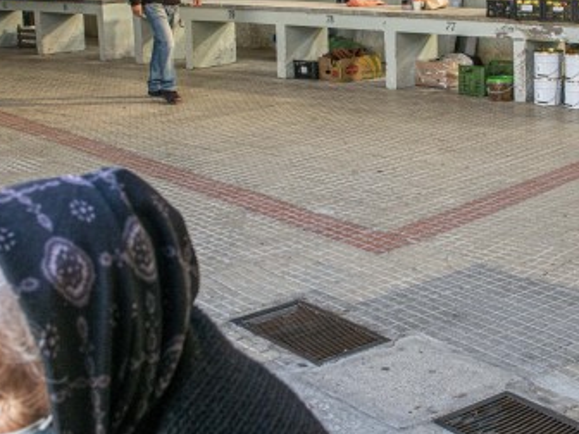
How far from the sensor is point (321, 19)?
37.3 ft

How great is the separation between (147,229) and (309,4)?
38.3ft

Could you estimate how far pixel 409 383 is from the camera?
4.13 meters

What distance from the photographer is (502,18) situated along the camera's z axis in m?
9.96

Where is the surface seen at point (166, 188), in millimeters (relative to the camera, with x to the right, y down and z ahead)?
(-809, -191, 7162)

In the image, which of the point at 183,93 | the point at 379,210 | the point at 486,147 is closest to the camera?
the point at 379,210

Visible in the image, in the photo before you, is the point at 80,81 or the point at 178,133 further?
the point at 80,81

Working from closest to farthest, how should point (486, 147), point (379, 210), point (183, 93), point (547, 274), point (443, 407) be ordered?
point (443, 407)
point (547, 274)
point (379, 210)
point (486, 147)
point (183, 93)

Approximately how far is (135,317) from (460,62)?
1000 cm

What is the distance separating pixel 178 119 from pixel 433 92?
8.88 feet

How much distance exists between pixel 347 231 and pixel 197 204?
1.16 meters

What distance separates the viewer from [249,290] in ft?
17.2

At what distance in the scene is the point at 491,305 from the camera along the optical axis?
486cm

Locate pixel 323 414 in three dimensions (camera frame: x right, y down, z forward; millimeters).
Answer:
(125, 715, 3915)

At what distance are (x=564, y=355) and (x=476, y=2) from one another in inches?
332

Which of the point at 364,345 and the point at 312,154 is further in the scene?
the point at 312,154

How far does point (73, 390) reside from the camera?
3.65ft

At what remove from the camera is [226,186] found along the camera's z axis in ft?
23.6

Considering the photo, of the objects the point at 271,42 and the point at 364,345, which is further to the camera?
the point at 271,42

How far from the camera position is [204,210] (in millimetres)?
6631

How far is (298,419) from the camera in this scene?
126cm

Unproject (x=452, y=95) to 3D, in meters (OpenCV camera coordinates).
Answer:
(1.62, -1.21, 10.50)

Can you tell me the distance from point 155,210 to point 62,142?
7861 millimetres
